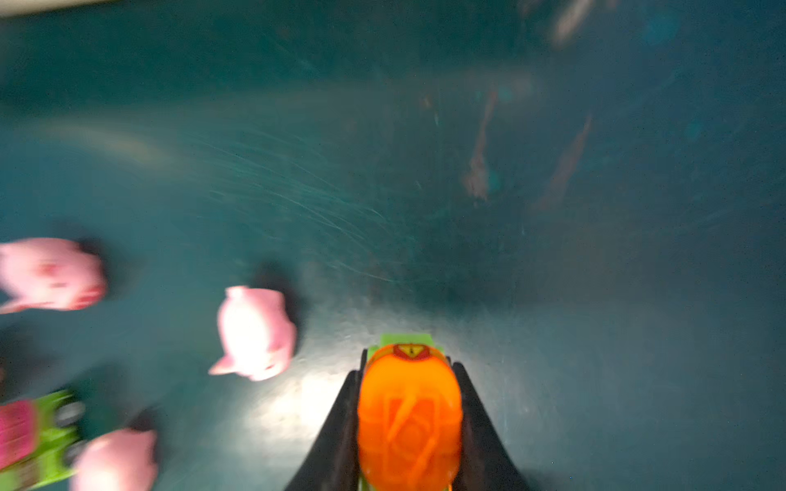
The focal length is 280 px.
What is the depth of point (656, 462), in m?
0.142
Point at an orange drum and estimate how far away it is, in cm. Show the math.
Pixel: (410, 415)
Endpoints: (358, 417), (462, 417)
Apparent size = 462 - 358 = 104 px
Physical size ≈ 2.5 cm
Distance = focal length · physical size / apparent size = 280 · 2.5 / 104 = 6.7 cm
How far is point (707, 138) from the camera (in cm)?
14.3
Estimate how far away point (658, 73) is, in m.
0.146
